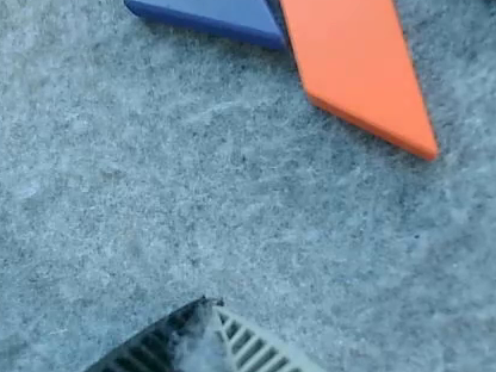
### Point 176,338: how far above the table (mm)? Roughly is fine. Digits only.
27

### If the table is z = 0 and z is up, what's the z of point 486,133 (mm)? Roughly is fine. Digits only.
0

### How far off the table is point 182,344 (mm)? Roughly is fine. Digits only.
27

